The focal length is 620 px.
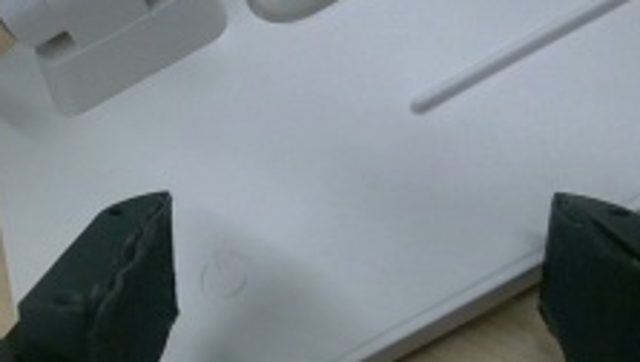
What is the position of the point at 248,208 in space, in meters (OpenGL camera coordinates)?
(-0.013, -0.005, -0.115)

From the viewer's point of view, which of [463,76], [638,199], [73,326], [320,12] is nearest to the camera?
[73,326]

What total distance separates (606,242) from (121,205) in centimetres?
6.4

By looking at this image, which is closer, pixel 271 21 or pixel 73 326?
pixel 73 326

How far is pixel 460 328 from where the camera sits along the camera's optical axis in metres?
0.108

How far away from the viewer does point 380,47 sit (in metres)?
0.129

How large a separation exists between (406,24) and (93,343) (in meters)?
0.093

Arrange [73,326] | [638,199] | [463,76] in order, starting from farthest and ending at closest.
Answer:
1. [463,76]
2. [638,199]
3. [73,326]

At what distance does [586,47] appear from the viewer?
111mm

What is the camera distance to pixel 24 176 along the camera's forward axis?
0.451ft

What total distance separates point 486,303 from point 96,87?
99mm

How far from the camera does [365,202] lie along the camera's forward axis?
0.107 meters

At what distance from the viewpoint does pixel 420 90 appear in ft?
0.387

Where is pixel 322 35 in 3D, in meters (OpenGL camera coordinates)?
(0.001, 0.032, -0.137)

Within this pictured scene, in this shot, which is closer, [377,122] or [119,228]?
[119,228]

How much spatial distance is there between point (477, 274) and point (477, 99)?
0.033 metres

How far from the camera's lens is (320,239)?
0.348 ft

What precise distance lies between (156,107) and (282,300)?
61 millimetres

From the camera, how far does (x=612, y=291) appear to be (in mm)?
75

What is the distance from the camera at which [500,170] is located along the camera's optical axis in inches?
4.07

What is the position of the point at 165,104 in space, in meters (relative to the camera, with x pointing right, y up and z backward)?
(-0.035, 0.017, -0.141)

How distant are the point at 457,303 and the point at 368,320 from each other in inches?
0.55

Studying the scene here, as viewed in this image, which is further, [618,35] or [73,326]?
[618,35]
